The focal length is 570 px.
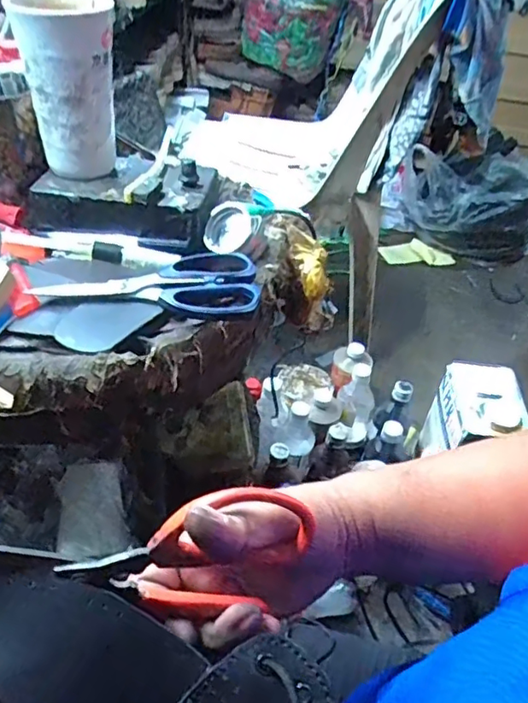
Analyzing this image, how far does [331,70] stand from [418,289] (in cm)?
69.4

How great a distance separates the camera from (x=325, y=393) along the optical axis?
94.9cm

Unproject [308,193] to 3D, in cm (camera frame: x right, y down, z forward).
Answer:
(8.4, -29.5, 107.6)

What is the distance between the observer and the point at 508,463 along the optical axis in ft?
1.10

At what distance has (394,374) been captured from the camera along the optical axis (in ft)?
3.89

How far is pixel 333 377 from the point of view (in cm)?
107.9

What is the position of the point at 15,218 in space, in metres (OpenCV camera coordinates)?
(-0.233, -0.125, 0.539)

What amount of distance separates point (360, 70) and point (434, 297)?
1.989ft

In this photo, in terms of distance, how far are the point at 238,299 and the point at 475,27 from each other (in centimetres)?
57.8

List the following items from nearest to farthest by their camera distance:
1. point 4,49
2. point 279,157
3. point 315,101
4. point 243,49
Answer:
1. point 4,49
2. point 279,157
3. point 243,49
4. point 315,101

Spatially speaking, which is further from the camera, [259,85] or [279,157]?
[259,85]

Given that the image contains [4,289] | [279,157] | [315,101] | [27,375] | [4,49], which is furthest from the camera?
[315,101]

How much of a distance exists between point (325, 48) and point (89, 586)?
5.442 feet

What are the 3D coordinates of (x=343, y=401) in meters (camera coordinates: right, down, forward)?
(0.139, 0.089, 1.009)

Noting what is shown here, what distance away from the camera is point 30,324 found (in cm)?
44.0

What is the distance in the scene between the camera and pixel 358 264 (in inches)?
42.01

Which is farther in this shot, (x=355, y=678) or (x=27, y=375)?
(x=355, y=678)

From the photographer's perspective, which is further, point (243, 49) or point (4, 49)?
point (243, 49)

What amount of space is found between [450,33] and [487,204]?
0.84m

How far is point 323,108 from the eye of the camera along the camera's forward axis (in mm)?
1859

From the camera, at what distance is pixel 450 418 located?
891mm

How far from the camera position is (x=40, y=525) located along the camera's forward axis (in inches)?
21.40

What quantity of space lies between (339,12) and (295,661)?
169.9cm
